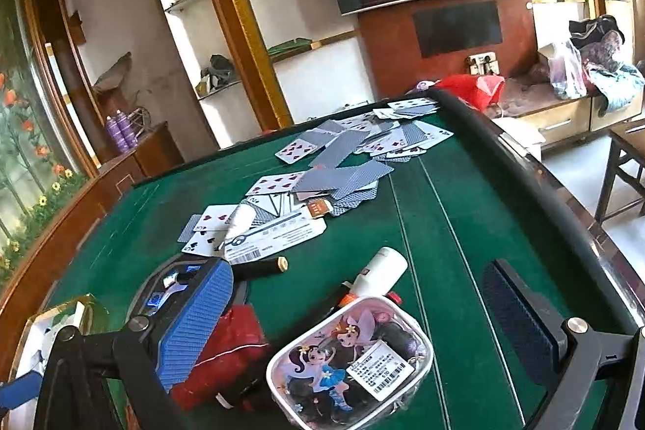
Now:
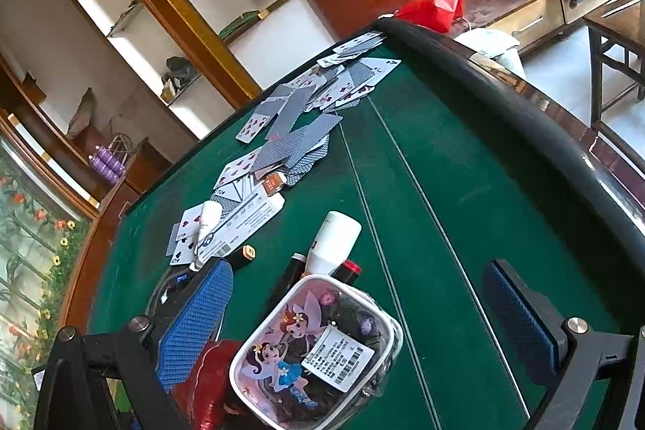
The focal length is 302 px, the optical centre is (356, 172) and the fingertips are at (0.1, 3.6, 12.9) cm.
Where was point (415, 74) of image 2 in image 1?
[464, 148]
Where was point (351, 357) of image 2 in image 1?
[393, 371]
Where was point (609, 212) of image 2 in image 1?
[607, 292]
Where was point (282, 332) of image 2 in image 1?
[332, 339]
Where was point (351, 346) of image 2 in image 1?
[395, 361]
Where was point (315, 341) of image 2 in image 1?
[363, 352]
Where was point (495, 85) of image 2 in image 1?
[529, 172]
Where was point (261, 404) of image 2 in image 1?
[294, 402]
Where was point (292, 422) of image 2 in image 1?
[319, 423]
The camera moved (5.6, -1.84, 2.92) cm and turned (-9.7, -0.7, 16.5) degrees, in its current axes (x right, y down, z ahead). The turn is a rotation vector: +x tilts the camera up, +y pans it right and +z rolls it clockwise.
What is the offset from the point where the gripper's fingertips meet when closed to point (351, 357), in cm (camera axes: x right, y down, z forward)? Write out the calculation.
In image 1: (393, 371)
Lens distortion: too large to triangulate
Estimated depth: about 13.9 cm
Right of the camera: about -0.3 cm
Down from the camera: about 9.9 cm
From the fingertips = (right, down, depth) - fingertips = (-0.3, 9.9, 13.9) - (0.1, 3.6, 12.9) = (-0.4, 6.3, 1.0) cm
Would the fingertips close on that exact spot? no
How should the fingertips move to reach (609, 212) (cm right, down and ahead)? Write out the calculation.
In image 1: (607, 292)
Lens distortion: too large to triangulate
Estimated depth: about 12.7 cm
Right of the camera: about 14.5 cm
Down from the camera: about 2.3 cm
From the fingertips = (right, down, depth) - fingertips = (14.5, 2.3, 12.7) - (0.1, 3.6, 12.9) = (14.4, -1.3, -0.2) cm
Would the fingertips close on that exact spot? no
